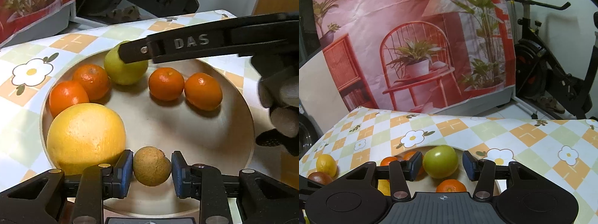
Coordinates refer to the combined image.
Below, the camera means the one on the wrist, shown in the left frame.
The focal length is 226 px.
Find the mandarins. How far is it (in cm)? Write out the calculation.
Position in the image: (166, 83)
Edges: (148, 84), (184, 84)
Apparent size = 184 - 148 = 36 px
Actual size: about 3.7 cm
Distance from the camera = focal length * actual size / apparent size = 226 * 3.7 / 36 = 23.2 cm
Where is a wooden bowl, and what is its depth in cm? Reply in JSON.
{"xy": [230, 116], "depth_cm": 22.6}
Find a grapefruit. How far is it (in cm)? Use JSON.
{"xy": [86, 132], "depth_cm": 14.2}
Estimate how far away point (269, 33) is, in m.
0.104
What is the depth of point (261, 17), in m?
0.105
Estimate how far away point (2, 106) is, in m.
0.214
